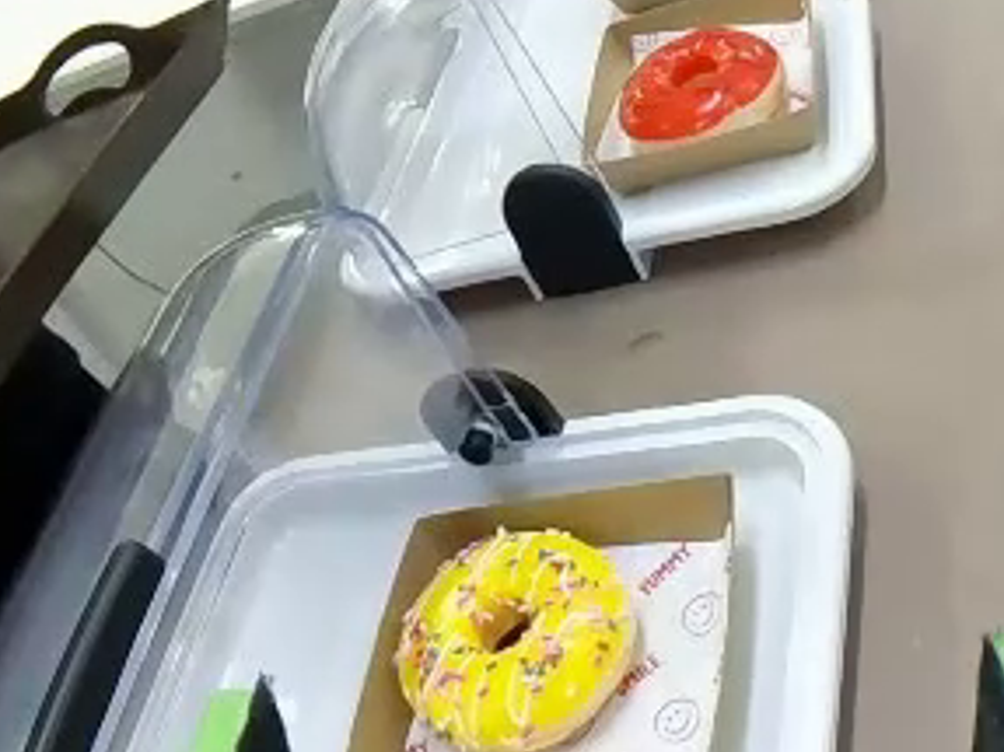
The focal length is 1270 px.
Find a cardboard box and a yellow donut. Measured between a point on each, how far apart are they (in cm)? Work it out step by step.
Cardboard box: pixel (652, 512), depth ≈ 49.1 cm
Yellow donut: pixel (519, 634), depth ≈ 48.3 cm
Gap across the image ≈ 7.1 cm
Depth gap = 49.1 - 48.3 = 0.8 cm
Total distance = √(gap across the image² + depth gap²) = √(7.1² + 0.8²) = 7.1 cm
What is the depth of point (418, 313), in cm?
48.4
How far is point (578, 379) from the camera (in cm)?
60.1
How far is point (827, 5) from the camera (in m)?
0.724
